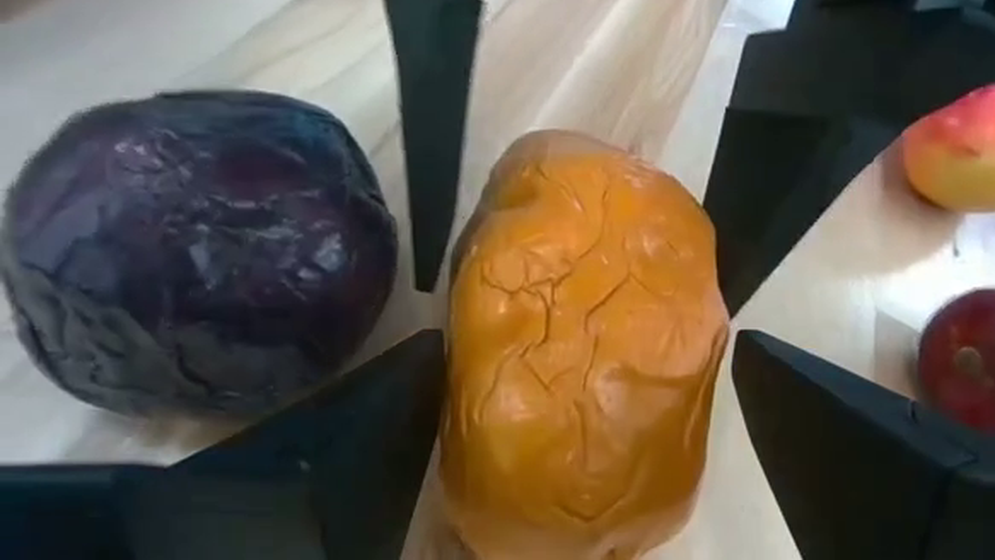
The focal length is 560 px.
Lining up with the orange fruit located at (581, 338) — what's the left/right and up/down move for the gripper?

Move 0.005 m to the left and 0.014 m up.

